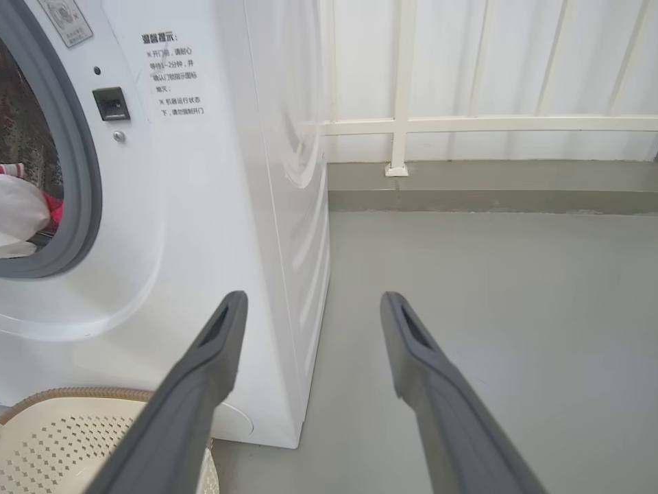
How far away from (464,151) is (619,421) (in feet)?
2.65

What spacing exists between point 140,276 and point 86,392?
0.692 ft

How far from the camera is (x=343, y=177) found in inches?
39.50

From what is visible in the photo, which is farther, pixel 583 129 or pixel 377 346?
pixel 583 129

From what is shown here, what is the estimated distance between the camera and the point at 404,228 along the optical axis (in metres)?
0.87

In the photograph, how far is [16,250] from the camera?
0.31 m

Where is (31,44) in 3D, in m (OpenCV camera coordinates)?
(-0.198, -0.136, 0.199)

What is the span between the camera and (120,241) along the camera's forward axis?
28.6 centimetres

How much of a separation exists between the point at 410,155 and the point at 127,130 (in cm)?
96.2

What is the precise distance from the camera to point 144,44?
0.588 ft

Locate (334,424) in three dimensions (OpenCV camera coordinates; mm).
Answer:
(7, 250, 471)

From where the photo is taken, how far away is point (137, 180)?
0.25m

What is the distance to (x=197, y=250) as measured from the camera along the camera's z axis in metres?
0.26

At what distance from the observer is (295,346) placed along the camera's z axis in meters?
0.38

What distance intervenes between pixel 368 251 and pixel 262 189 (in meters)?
0.57

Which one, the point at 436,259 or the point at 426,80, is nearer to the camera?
the point at 436,259

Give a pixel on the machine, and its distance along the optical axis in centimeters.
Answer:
[193,206], 23.6 centimeters

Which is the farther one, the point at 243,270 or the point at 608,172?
the point at 608,172
